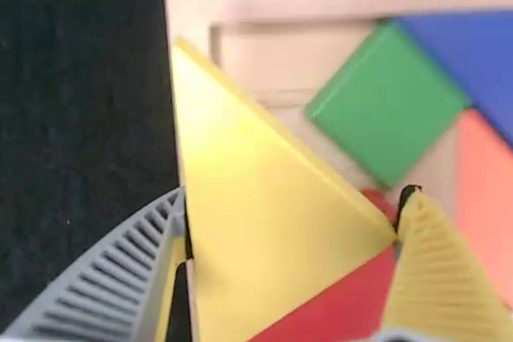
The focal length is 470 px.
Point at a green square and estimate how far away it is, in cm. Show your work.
Pixel: (388, 102)
Edges: (346, 151), (428, 58)
Span in pixels = √((428 − 346)² + (151 − 58)²) = 124 px
Real span ≈ 3.4 cm
Distance = focal length × real span ÷ span in pixels = 470 × 3.4 ÷ 124 = 12.9 cm
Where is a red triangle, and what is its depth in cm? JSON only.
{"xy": [345, 313], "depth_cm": 14.3}
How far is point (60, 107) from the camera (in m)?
0.126
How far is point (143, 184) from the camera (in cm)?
13.3
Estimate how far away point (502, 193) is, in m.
0.146
